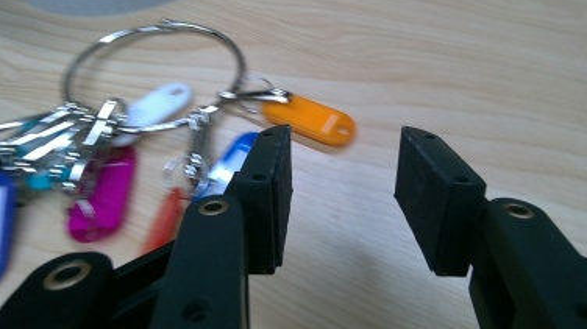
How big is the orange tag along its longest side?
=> Best guess, 0.045 m.
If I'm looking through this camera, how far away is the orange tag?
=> Its depth is about 0.161 m.
